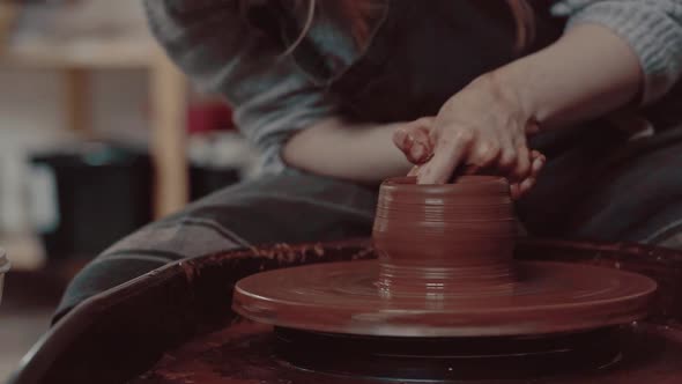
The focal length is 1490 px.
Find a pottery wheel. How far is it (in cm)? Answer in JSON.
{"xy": [449, 309], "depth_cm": 112.2}
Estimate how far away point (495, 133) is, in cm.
134.3
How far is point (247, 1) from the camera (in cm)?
159.6
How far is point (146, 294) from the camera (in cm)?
122.0
